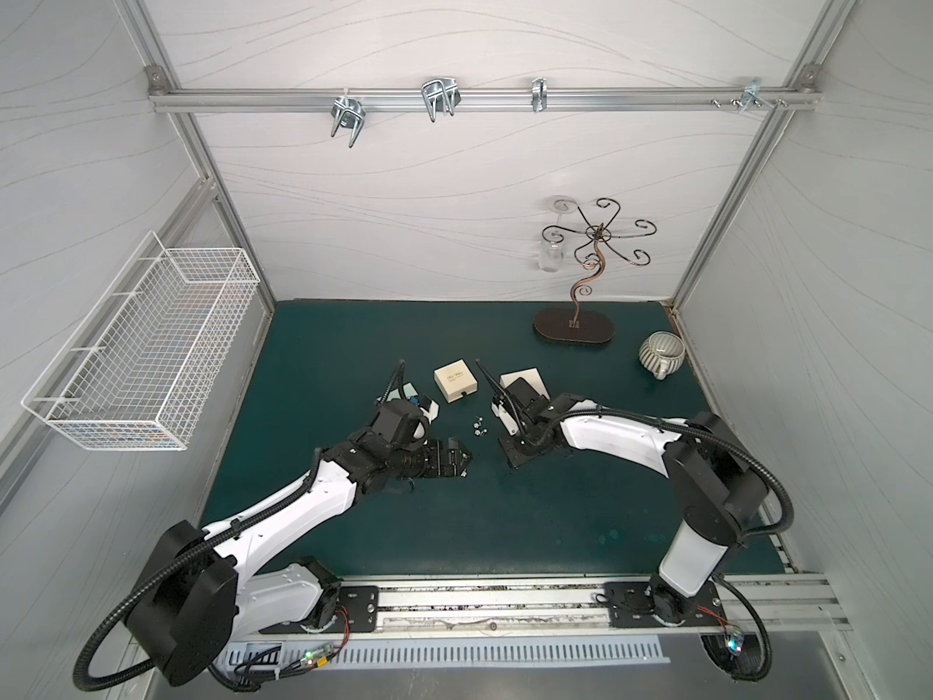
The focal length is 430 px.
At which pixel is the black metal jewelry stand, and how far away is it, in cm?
(574, 325), 116.9 cm
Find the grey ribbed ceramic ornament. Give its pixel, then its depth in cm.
(663, 352), 111.0 cm
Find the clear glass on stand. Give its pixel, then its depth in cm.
(550, 255), 106.1 cm
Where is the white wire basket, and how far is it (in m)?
(186, 312), 0.772 m
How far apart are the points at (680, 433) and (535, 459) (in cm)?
35.4
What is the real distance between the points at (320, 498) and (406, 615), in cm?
36.7
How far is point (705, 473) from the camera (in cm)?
48.2
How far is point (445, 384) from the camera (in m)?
1.023
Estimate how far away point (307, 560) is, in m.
0.674
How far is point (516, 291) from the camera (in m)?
1.203
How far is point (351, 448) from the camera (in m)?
0.617
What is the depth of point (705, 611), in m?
0.748
